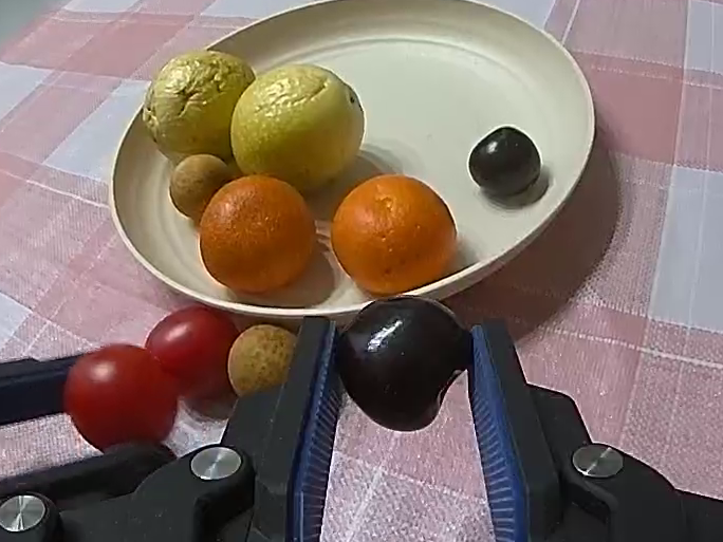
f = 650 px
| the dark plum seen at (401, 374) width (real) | 2 cm |
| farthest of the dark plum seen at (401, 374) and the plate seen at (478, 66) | the plate |
